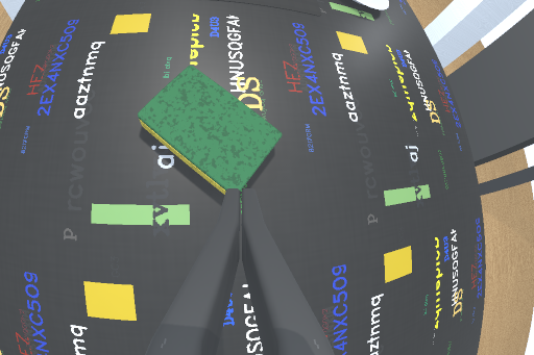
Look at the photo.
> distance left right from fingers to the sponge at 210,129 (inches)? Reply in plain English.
The side-to-side move that centers the gripper on the sponge at 210,129 is 1.1 in to the left.
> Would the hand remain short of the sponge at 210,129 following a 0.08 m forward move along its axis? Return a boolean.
True
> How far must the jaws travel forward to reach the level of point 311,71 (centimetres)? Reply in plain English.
The approach-axis offset between the TCP and point 311,71 is 20.6 cm.
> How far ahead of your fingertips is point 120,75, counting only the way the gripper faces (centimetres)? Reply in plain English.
Ignoring sideways offset, point 120,75 is ahead of the fingertips along the approach axis by 15.5 cm.
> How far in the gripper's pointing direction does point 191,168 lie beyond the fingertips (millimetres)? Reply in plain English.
Projected onto the approach axis, the distance from the fingertips to point 191,168 comes to 111 mm.
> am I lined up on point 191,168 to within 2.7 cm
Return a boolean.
False
